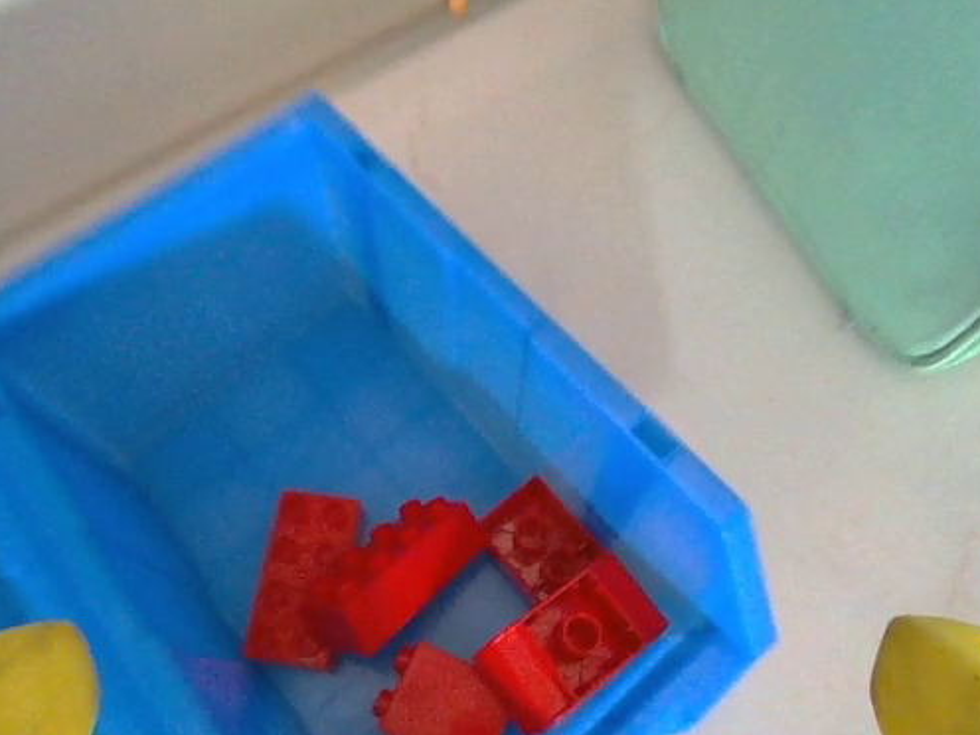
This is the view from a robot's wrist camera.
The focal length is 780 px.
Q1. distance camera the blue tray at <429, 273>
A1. 0.272 metres

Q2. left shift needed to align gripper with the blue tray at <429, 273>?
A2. yes

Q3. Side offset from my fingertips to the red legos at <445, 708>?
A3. left 0.010 metres

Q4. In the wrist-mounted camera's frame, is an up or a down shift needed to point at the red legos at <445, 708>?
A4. down

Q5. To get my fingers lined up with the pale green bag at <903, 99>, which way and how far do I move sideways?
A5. right 0.158 metres

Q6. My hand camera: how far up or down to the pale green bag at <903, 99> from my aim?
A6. up 0.039 metres

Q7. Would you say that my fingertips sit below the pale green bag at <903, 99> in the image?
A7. yes

